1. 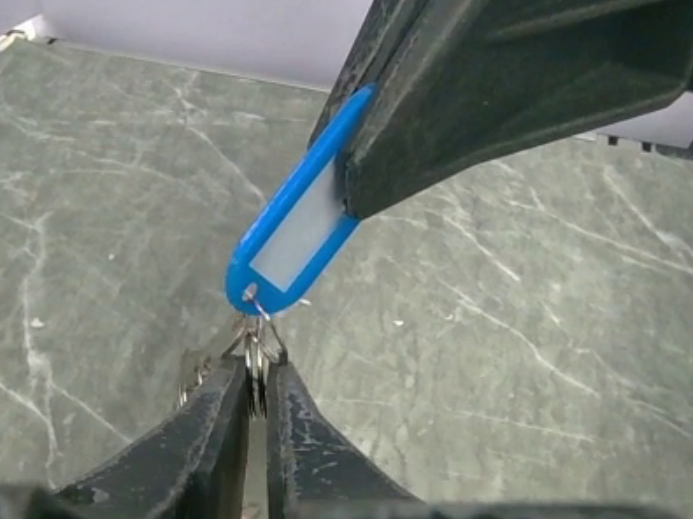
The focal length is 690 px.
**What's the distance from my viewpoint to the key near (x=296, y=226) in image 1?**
126 mm

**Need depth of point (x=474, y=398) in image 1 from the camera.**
435 mm

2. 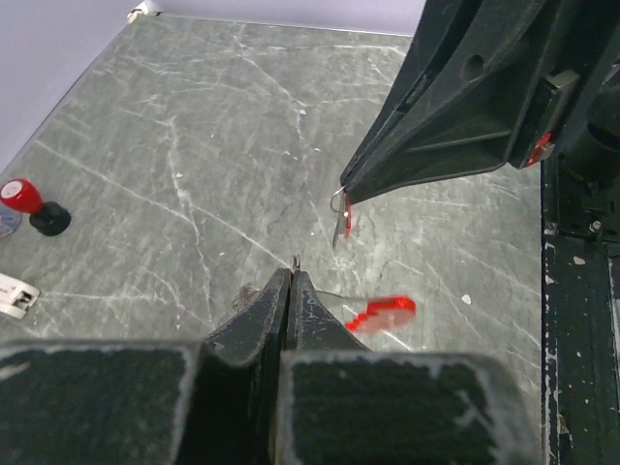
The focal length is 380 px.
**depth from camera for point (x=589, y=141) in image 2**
402 mm

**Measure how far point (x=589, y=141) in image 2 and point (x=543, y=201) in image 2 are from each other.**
76 mm

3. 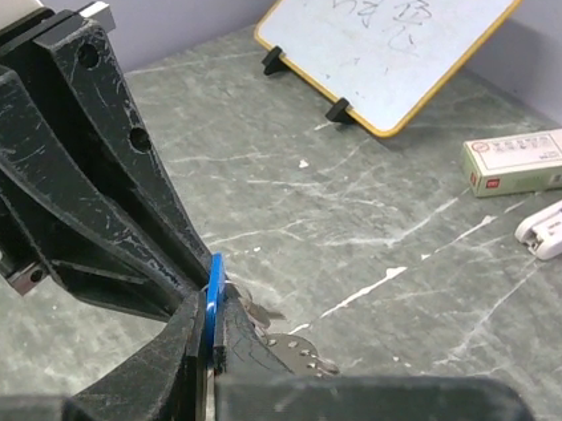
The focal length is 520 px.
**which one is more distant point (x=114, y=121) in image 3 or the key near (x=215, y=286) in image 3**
Point (x=114, y=121) in image 3

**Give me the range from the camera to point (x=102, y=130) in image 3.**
175 mm

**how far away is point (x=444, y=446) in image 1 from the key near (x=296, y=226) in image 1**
315 mm

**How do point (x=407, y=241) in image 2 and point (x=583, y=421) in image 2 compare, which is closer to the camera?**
Point (x=583, y=421) in image 2

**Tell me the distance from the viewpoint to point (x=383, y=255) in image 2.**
424 mm

